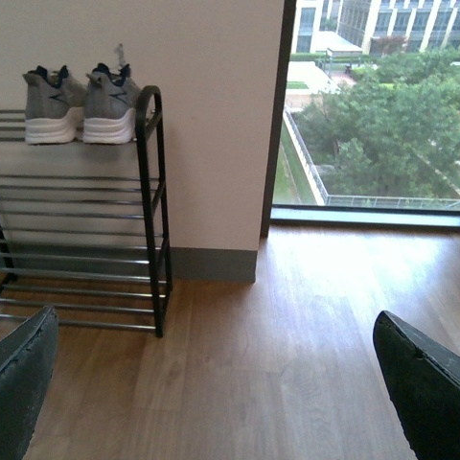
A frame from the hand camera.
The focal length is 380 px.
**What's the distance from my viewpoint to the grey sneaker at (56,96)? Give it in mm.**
Around 645 mm.

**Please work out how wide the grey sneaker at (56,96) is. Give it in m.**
Something like 0.096 m.

